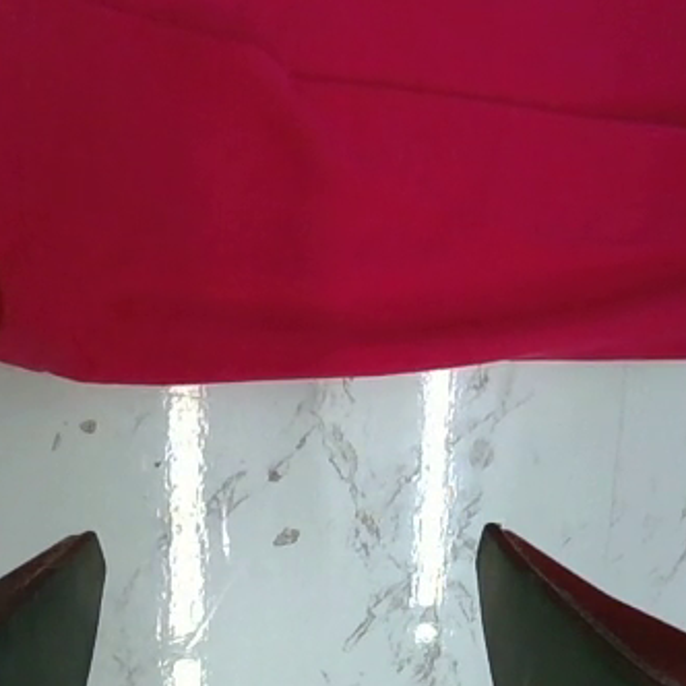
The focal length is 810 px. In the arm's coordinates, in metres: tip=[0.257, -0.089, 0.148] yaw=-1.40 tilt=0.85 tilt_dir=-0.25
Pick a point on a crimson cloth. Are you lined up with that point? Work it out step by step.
Crimson cloth: at (279, 162)
Spot straight below the gripper: (118, 454)
Error right in the image: about 0.057 m
Error up in the image: about 0.099 m
Image right, in the arm's axes = (cos(yaw), sin(yaw)) = (cos(-1.40), sin(-1.40)) = (0.170, -0.985)
Image up, in the arm's axes = (-sin(yaw), cos(yaw)) = (0.985, 0.170)
Move = error right * image right + error up * image up = 0.057 * (0.170, -0.985) + 0.099 * (0.985, 0.170) = (0.107, -0.039) m
New position = tip + move = (0.257, -0.089) + (0.107, -0.039) = (0.364, -0.128) m
Length of the move = sqrt(0.107^2 + (-0.039)^2) = 0.114 m
Lined up (within 0.02 m)? 0.114 >= 0.02, so no
